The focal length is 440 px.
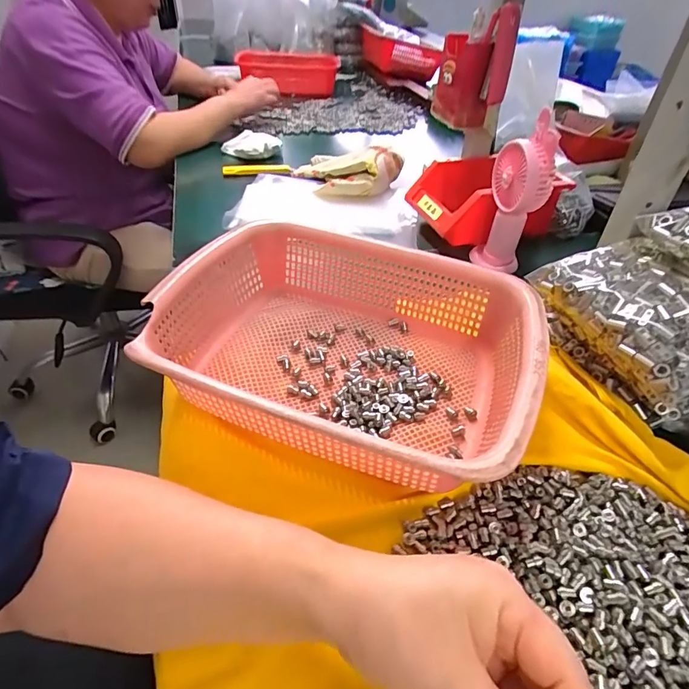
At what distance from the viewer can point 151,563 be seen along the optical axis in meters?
0.218

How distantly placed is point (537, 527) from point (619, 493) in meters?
0.078

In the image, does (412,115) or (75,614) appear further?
(412,115)

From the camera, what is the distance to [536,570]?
0.890 ft

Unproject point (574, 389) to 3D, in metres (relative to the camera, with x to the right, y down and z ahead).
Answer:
(0.197, 0.038, 0.377)

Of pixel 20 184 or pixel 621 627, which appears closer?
pixel 621 627

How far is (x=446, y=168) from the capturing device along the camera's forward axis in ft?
2.021

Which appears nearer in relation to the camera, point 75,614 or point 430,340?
point 75,614

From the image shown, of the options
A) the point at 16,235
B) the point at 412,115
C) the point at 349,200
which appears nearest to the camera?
the point at 349,200

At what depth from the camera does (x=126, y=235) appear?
940 mm

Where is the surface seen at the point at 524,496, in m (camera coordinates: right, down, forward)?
(0.128, 0.108, 0.314)

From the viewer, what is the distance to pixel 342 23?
1454 millimetres

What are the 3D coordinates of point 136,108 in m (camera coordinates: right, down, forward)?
(-0.379, -0.430, 0.804)

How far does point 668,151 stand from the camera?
36.9 cm

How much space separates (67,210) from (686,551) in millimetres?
1129

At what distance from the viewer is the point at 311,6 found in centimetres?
130.1

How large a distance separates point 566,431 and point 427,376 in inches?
4.67

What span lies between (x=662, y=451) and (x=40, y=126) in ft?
3.398

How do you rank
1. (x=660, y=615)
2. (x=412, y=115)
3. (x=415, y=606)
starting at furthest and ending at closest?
(x=412, y=115) → (x=660, y=615) → (x=415, y=606)

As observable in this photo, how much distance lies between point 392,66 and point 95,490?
4.870 feet

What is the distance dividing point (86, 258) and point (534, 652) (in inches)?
41.74

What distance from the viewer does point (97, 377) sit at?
139.8cm

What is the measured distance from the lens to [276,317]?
453 mm
